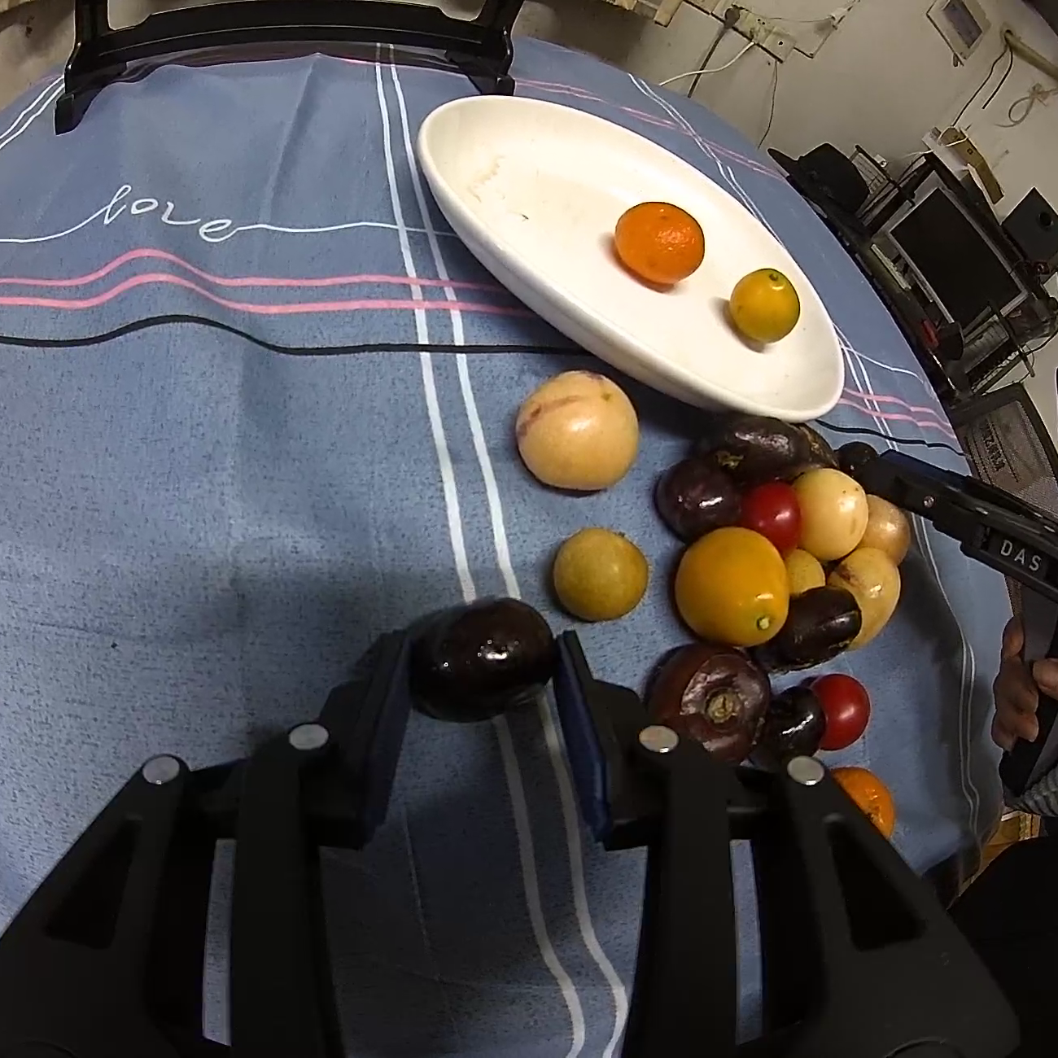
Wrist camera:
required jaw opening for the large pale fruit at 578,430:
0.040 meters.
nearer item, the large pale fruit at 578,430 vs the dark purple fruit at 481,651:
The dark purple fruit.
